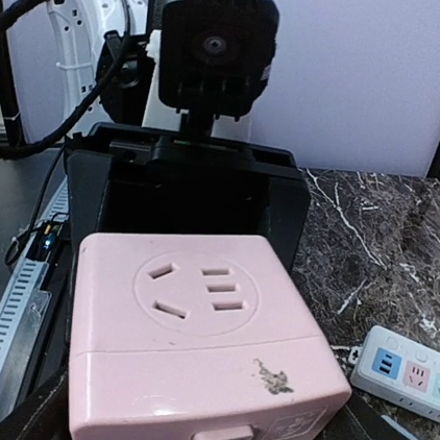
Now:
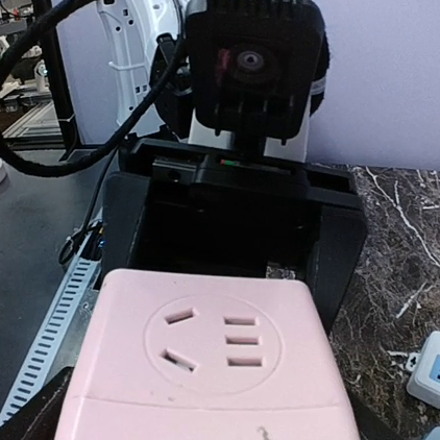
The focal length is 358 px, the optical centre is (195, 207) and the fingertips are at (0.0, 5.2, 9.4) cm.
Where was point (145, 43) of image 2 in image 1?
[93, 40]
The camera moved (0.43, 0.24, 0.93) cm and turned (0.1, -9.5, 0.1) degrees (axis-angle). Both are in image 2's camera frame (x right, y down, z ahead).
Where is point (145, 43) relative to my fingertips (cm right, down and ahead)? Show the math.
Same point in image 1: (93, 40)
Lens distortion: too large to triangulate
Depth ≈ 27.5 cm
Right of the camera ≈ -4.2 cm
Down from the camera ≈ -13.7 cm
Offset = (right, down, depth) - fingertips = (-4.2, -13.7, 27.5) - (0.0, 5.2, 9.4) = (-4.2, -18.9, 18.1) cm
Between the fingers? no
